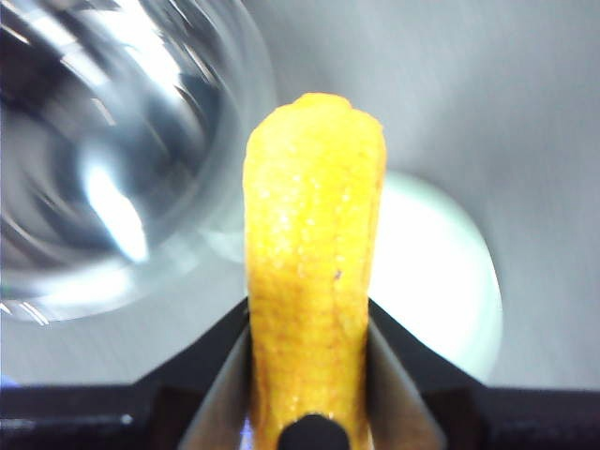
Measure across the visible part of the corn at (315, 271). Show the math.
Physical span ≈ 2.9 cm
Edges: (247, 271), (369, 271)
Apparent span = 369 − 247 = 122 px
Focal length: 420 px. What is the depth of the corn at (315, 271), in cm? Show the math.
Depth = focal length × physical span ÷ apparent span = 420 × 2.9 ÷ 122 = 10.0 cm
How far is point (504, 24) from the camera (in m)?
0.39
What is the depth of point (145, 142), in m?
0.33
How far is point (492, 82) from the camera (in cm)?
38.0
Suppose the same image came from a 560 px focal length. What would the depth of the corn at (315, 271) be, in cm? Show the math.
Depth = focal length × physical span ÷ apparent span = 560 × 2.9 ÷ 122 = 13.3 cm
